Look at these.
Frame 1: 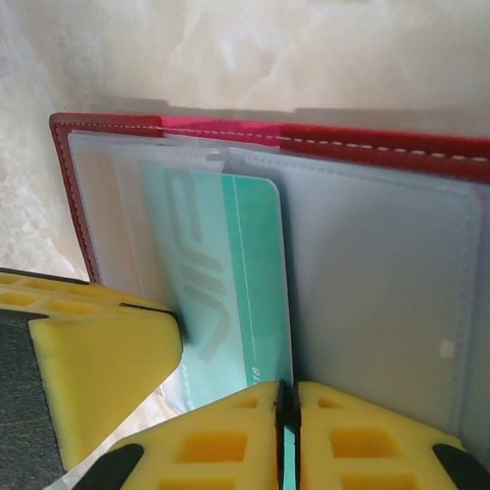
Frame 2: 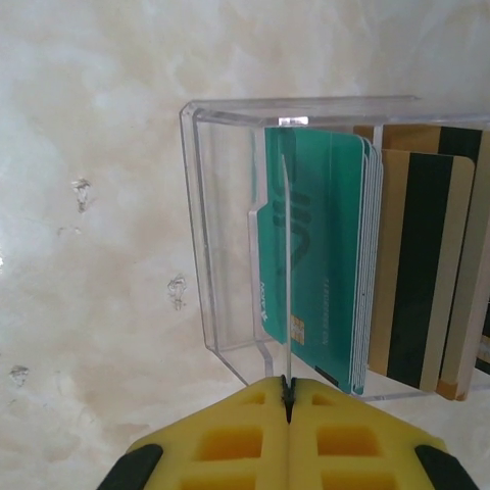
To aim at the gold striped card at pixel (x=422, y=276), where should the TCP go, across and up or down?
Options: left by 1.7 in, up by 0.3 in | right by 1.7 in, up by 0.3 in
right by 1.7 in, up by 0.3 in

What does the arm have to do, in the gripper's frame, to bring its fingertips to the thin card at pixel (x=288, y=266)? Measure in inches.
Left by 0.0 in, up by 0.2 in, forward by 2.3 in.

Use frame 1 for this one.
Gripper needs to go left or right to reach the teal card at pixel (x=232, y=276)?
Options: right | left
left

